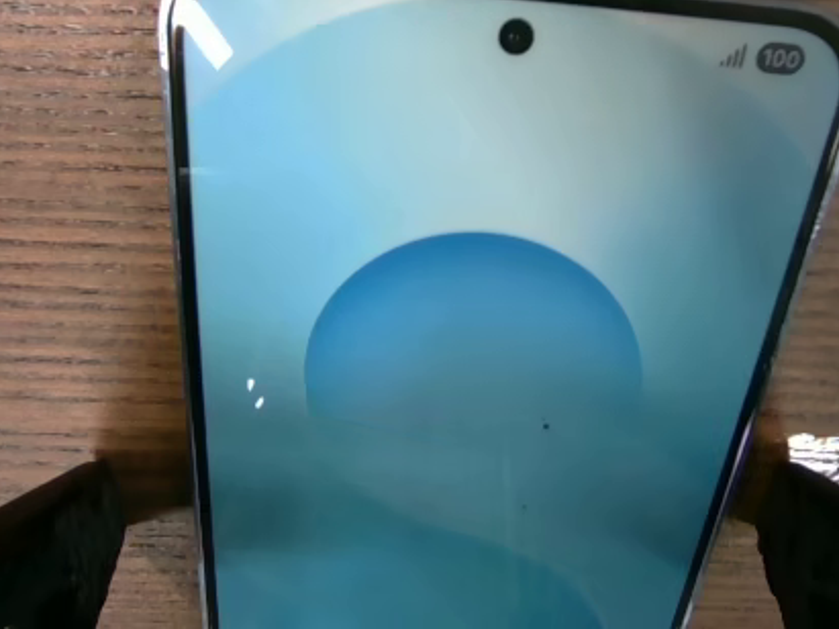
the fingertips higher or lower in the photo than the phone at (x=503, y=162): Lower
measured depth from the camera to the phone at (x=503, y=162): 0.072 m
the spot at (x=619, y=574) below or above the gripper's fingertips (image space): Below
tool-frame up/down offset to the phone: Up 0.050 m
